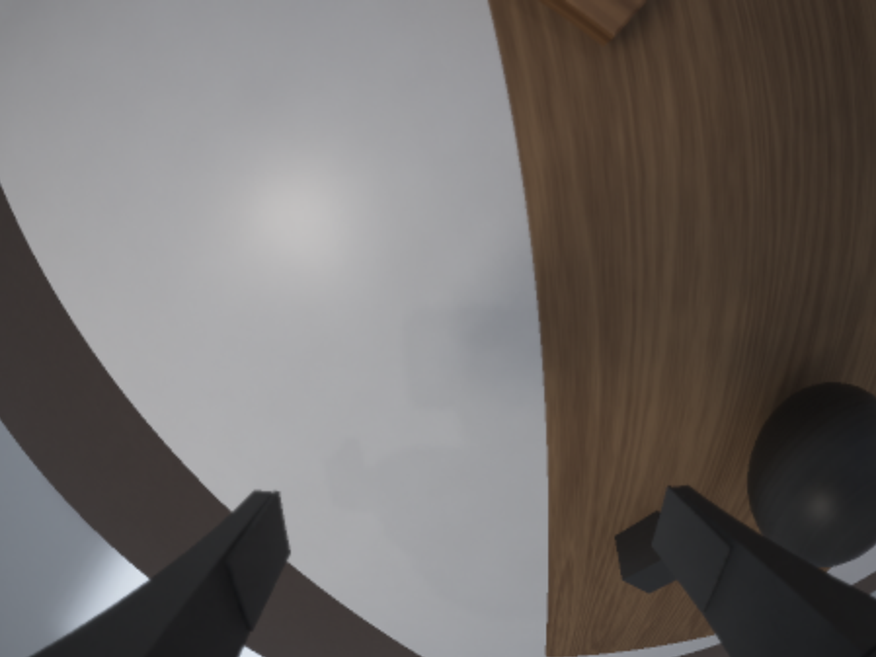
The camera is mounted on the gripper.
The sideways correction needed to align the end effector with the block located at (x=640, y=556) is 7.9 cm right.
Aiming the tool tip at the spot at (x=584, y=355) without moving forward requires 3.8 cm right and 2.8 cm up.
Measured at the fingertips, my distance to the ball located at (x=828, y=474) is 10.4 cm.
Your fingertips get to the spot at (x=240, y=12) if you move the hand 6.7 cm left, 13.7 cm up and 2.7 cm forward.
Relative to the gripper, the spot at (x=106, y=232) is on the left.
